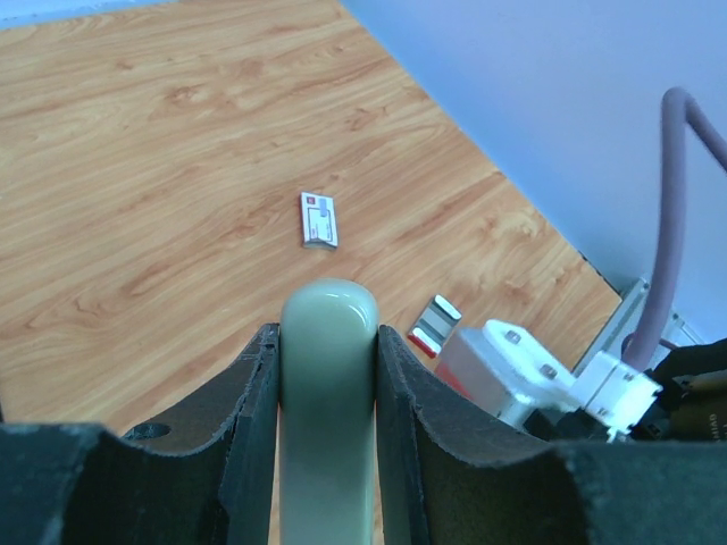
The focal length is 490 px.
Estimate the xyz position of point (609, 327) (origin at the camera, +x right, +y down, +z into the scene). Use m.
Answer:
(0.333, 0.075, 0.685)

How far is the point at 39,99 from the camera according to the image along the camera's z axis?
0.49m

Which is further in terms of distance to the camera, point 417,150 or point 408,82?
point 408,82

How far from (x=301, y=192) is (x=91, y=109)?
24.5cm

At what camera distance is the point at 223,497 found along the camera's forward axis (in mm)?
60

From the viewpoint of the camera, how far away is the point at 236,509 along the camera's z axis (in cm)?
6.7

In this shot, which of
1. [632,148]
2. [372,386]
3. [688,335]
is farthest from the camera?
[688,335]

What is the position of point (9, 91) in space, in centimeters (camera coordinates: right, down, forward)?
(-36.6, -18.8, 48.3)

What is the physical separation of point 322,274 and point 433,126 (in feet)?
1.12

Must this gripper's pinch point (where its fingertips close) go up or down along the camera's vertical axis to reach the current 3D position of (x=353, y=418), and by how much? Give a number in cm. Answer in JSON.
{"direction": "down", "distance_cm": 2.3}

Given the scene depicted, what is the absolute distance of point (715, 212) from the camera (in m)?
0.66

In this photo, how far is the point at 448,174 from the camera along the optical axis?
70.4 cm

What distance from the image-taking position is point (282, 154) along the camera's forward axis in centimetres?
59.4

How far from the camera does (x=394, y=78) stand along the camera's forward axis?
2.511 feet

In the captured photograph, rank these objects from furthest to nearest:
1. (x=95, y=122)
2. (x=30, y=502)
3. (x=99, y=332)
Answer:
(x=95, y=122) → (x=99, y=332) → (x=30, y=502)

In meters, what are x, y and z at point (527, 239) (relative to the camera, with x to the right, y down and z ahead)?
(0.230, -0.047, 0.707)

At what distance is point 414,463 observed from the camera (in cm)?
7.5

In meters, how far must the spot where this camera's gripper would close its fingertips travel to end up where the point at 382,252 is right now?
0.44

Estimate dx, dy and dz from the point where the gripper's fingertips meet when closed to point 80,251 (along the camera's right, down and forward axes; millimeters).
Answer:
(-251, -38, 287)

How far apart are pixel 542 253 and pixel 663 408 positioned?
0.50 metres

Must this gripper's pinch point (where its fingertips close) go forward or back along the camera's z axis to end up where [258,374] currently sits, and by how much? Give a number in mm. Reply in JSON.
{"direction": "back", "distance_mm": 47}

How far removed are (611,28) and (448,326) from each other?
429mm

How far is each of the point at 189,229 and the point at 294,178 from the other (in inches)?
5.85

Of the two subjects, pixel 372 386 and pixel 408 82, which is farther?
pixel 408 82

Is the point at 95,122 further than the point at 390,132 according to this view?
No

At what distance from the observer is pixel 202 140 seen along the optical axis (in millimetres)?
556

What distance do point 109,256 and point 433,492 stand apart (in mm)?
458
